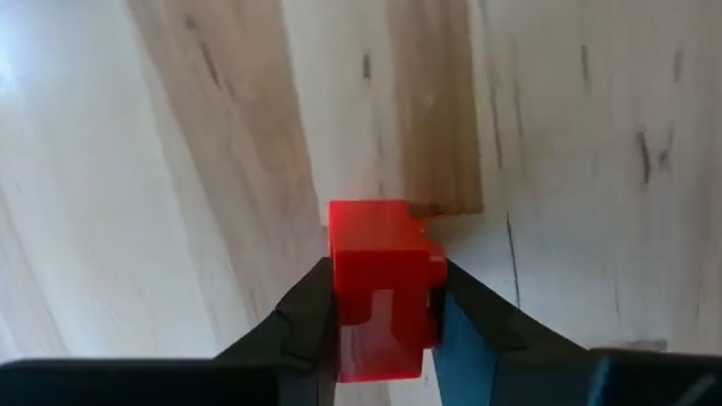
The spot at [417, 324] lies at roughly 3.5in from the camera.
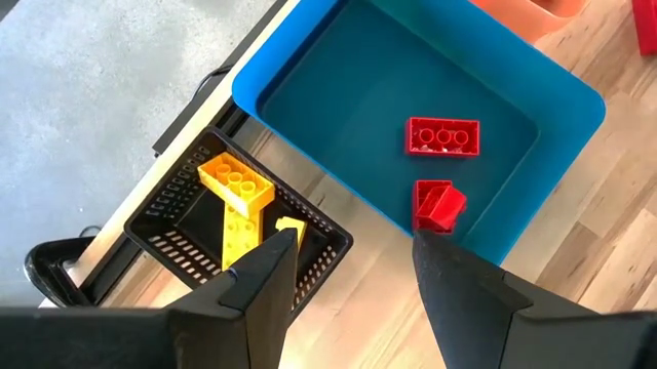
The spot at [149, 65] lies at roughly 48.3in from the camera.
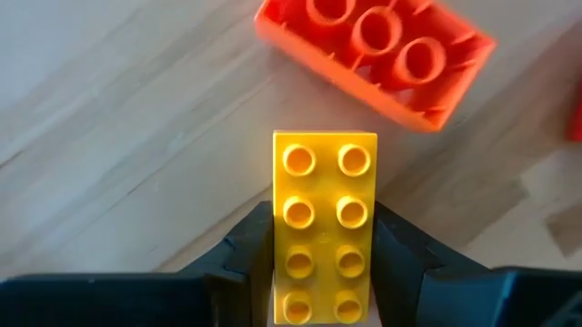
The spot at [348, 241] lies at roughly 3.5in from the camera.
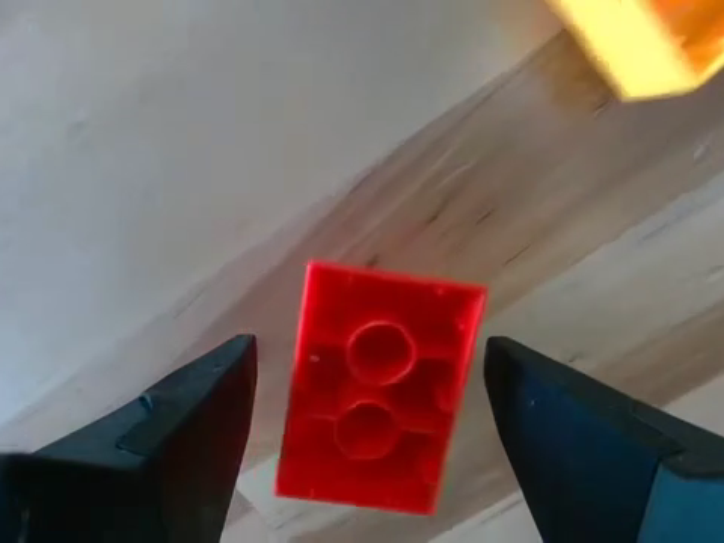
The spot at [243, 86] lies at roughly 3.9in from the camera.
